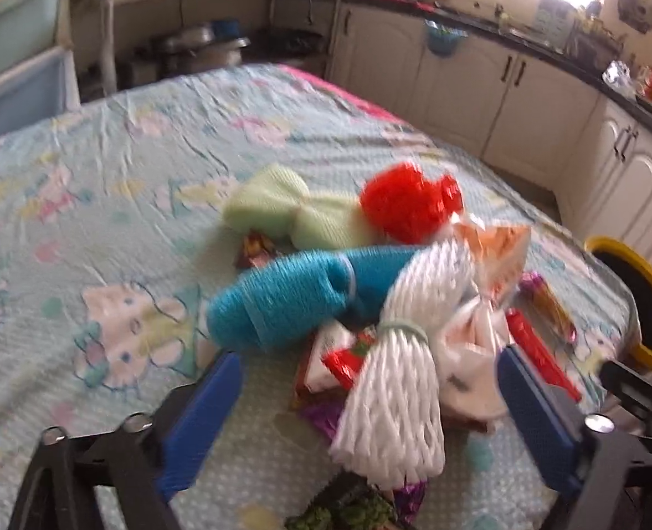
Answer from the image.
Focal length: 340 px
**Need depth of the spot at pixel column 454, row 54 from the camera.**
119.5 centimetres

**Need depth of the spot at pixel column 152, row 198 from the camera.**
30.2 centimetres

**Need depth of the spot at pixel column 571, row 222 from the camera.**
111.9 centimetres

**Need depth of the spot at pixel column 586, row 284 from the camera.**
29.5 centimetres

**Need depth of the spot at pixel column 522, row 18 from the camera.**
126.7 centimetres

